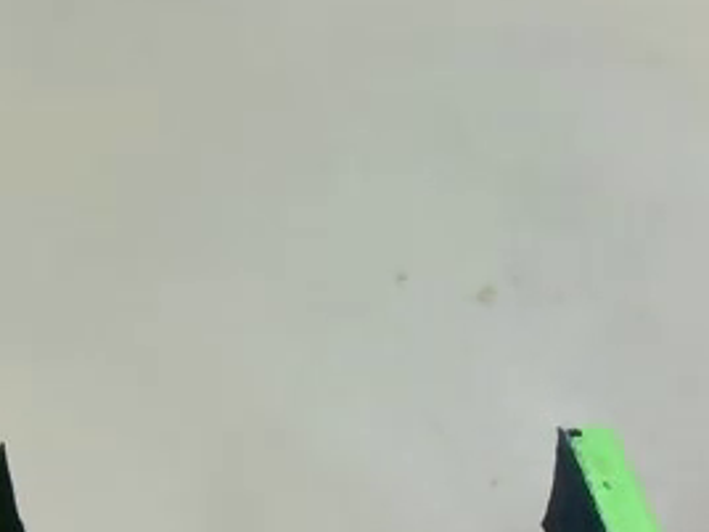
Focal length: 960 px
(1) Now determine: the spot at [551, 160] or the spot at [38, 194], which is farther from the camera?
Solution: the spot at [38, 194]
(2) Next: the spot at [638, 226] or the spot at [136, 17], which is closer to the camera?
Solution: the spot at [638, 226]
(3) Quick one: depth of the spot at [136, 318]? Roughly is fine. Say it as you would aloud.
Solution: thirty-one centimetres
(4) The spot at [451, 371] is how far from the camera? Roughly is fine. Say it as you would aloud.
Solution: twenty-eight centimetres
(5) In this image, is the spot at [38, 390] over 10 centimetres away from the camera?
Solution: yes
